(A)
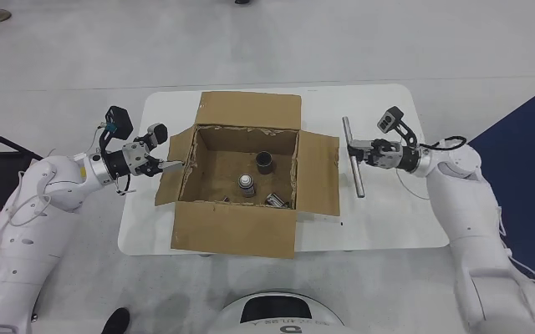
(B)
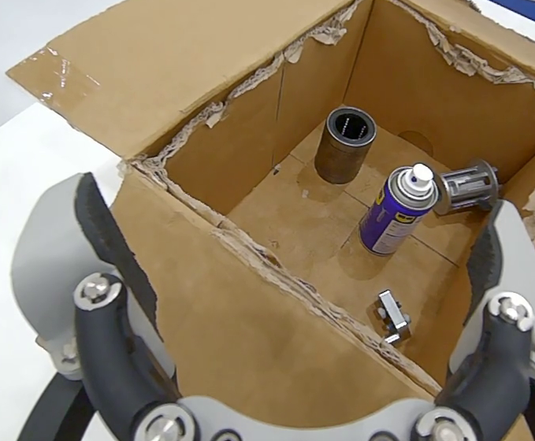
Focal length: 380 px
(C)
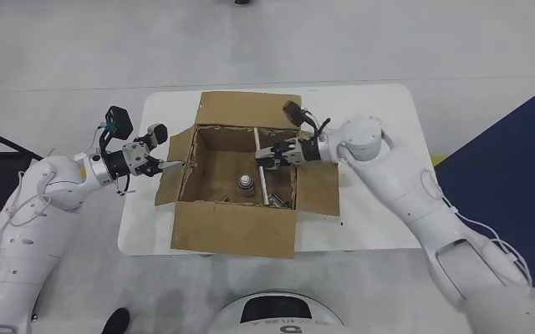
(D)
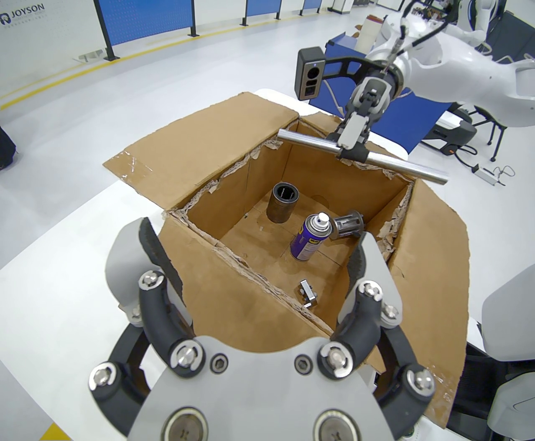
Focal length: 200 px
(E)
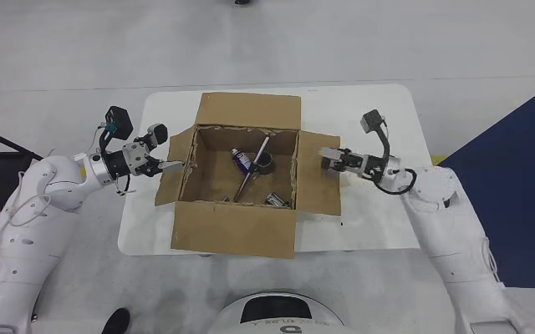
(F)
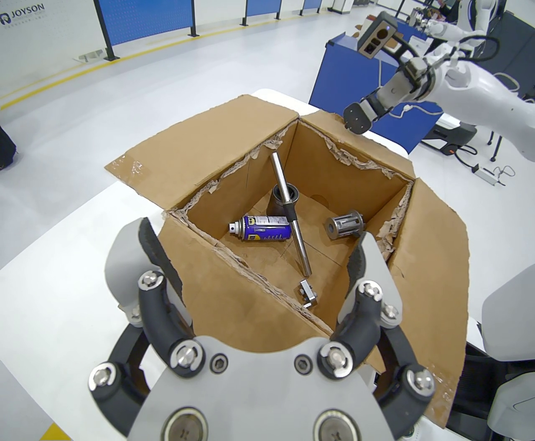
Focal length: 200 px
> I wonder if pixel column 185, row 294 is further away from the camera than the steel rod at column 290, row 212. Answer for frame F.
no
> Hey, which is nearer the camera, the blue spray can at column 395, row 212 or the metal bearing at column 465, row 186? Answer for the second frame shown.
Pretty sure it's the blue spray can.
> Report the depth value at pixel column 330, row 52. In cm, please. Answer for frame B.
Estimated at 34 centimeters.
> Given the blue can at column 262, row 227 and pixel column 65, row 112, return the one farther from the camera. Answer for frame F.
Pixel column 65, row 112 is farther.
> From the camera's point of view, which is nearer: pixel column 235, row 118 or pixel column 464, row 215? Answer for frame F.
It looks like pixel column 235, row 118 is nearer.
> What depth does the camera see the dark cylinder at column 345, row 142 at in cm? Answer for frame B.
35 centimeters, roughly.
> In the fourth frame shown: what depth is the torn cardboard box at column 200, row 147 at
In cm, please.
Approximately 27 centimeters.
